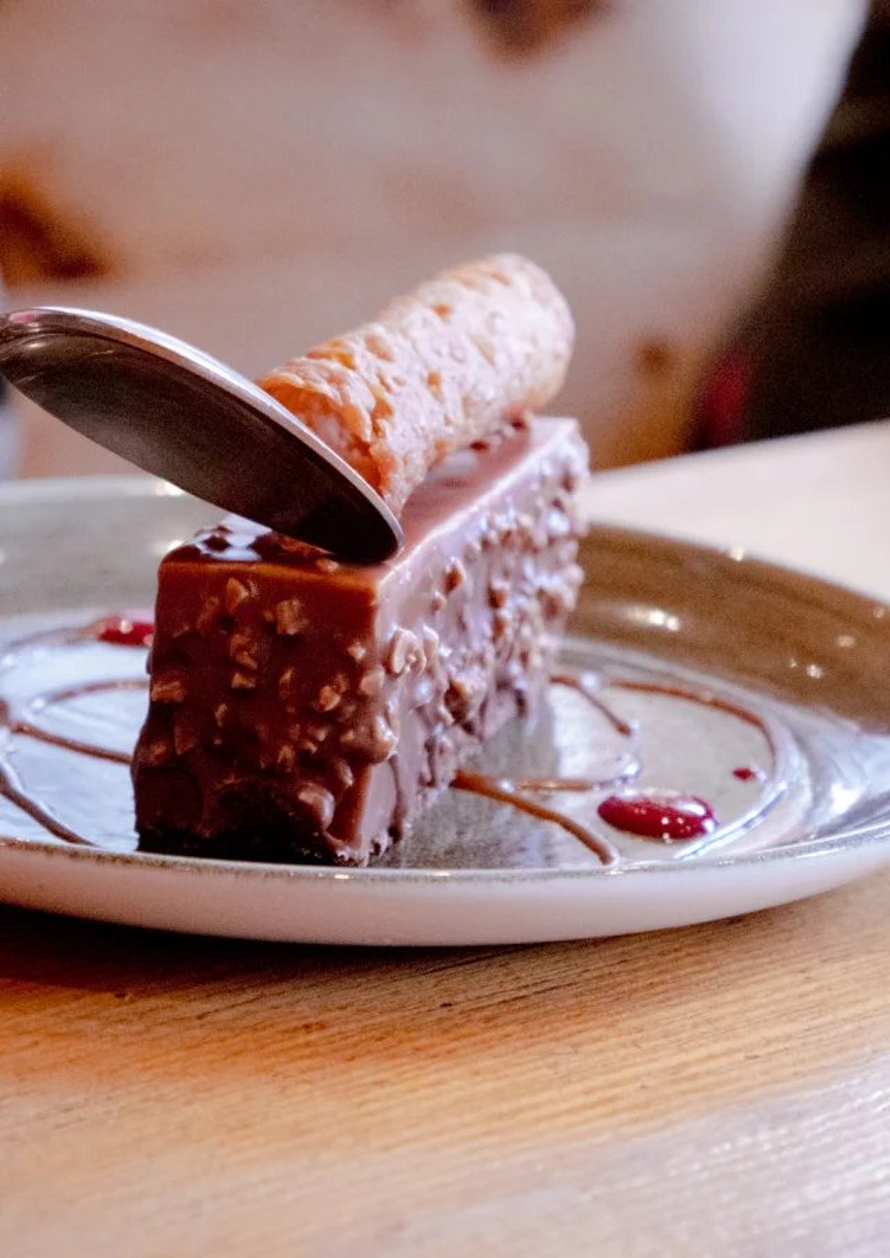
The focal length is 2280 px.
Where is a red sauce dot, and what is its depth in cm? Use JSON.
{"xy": [658, 815], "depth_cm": 36.8}
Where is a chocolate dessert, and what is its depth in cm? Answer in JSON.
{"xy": [392, 637], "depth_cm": 34.5}
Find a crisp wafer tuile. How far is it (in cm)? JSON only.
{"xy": [433, 370], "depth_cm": 38.2}
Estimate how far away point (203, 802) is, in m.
0.350
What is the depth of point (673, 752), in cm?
40.0
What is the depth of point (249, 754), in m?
0.347
